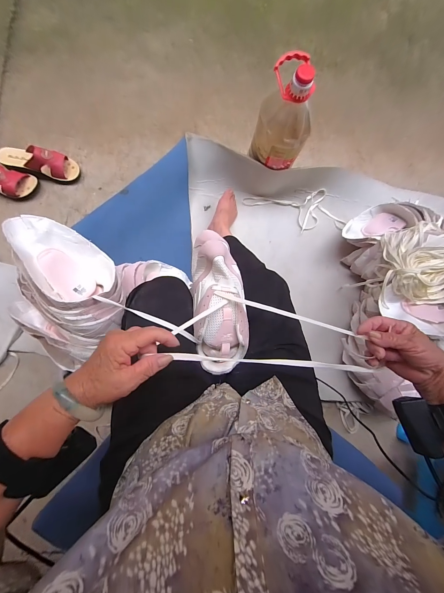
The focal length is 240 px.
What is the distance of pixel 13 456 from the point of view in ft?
0.70

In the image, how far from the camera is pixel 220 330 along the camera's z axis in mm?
417

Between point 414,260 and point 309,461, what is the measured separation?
0.63 meters

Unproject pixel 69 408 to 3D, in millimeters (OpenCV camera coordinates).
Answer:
(-148, 110, 229)

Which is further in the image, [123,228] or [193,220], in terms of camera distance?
[193,220]

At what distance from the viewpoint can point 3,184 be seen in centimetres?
71.3

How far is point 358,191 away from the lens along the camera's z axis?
0.88 m

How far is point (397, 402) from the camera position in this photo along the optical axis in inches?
12.89

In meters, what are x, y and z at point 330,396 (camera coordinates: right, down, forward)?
(0.351, 0.326, 0.779)

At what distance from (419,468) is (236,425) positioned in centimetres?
72.4

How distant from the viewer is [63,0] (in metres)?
0.90

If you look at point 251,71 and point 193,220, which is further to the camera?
point 251,71

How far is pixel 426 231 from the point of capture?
26.13 inches

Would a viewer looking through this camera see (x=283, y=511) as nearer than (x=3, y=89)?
Yes

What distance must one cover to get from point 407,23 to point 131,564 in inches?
78.57

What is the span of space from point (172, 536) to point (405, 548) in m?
0.18

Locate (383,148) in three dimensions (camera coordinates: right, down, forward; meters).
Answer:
(0.614, -0.559, 0.944)

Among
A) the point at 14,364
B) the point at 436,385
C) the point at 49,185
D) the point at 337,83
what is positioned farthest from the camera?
the point at 337,83

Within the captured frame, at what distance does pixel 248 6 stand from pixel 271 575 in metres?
1.58

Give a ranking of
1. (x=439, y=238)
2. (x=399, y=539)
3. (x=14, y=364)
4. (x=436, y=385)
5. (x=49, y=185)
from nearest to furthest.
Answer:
(x=399, y=539)
(x=436, y=385)
(x=439, y=238)
(x=14, y=364)
(x=49, y=185)

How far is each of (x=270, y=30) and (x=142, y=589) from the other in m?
1.50

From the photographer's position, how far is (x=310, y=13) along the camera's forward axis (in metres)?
1.00

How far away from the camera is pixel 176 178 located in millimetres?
766
